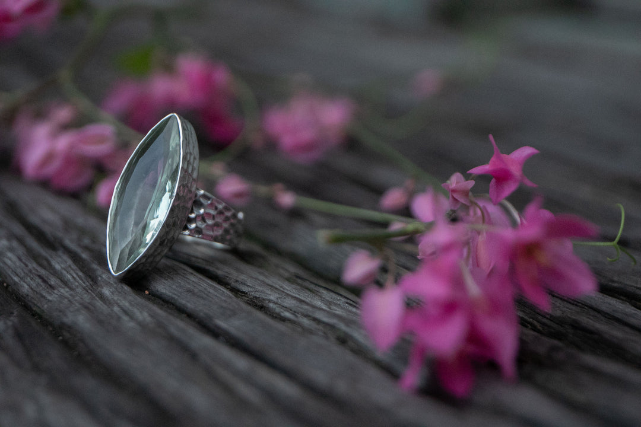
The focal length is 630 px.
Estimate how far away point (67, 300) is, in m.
0.110
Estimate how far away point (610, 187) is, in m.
0.160
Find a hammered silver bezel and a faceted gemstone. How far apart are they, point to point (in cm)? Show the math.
Hammered silver bezel: pixel (177, 202), depth ≈ 11.1 cm
Faceted gemstone: pixel (144, 194), depth ≈ 11.9 cm
Difference across the image ≈ 0.8 cm
Depth difference = 11.9 − 11.1 = 0.8 cm
Straight-line distance = √(difference across the image² + depth difference²) = √(0.8² + 0.8²) = 1.1 cm
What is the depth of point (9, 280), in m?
0.116
